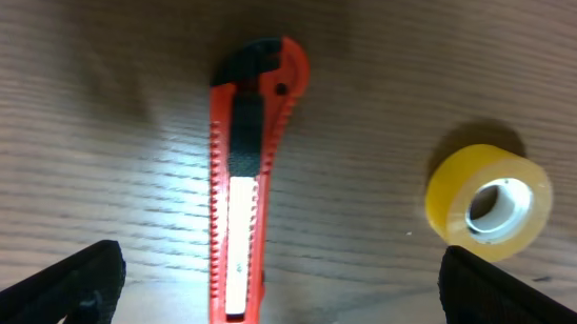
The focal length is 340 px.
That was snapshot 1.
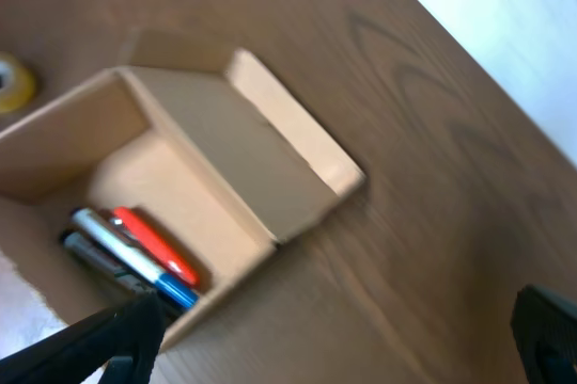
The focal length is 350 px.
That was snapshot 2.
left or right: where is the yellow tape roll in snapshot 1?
Right.
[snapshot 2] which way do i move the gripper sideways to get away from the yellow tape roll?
Right.
